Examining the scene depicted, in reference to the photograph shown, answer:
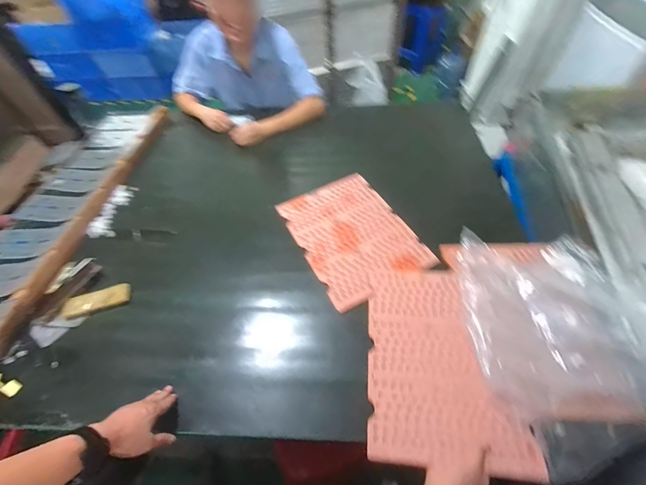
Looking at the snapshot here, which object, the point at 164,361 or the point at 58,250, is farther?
the point at 58,250

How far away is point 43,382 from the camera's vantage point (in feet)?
1.995

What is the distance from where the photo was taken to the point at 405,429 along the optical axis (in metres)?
0.516

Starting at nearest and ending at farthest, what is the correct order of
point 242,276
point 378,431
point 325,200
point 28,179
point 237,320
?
point 378,431 → point 237,320 → point 242,276 → point 325,200 → point 28,179

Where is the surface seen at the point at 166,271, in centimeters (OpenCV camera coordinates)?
(-41.0, 7.7, 76.6)

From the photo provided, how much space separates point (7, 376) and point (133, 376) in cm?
27.4

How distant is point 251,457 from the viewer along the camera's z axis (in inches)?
41.96

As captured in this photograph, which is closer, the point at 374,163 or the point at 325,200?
the point at 325,200

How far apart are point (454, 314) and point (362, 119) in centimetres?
89.0

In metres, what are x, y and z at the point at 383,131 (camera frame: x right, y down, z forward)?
(0.239, -0.441, 1.162)

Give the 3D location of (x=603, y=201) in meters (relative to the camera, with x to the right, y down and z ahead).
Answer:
(0.794, -0.115, 0.829)

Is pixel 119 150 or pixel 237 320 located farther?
pixel 119 150

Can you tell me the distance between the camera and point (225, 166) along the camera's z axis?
3.341 feet

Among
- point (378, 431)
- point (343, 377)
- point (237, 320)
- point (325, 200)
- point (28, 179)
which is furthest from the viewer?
point (28, 179)

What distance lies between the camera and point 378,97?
1.233 metres

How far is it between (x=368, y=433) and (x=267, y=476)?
2.286 ft

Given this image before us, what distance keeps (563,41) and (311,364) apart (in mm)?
1812

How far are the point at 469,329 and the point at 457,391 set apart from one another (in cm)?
12.0

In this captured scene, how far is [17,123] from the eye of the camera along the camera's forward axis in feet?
3.875

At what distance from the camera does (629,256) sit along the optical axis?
0.745 metres

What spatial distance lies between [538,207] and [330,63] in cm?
157.0

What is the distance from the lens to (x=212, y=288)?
2.421ft

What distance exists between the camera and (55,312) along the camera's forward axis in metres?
0.676
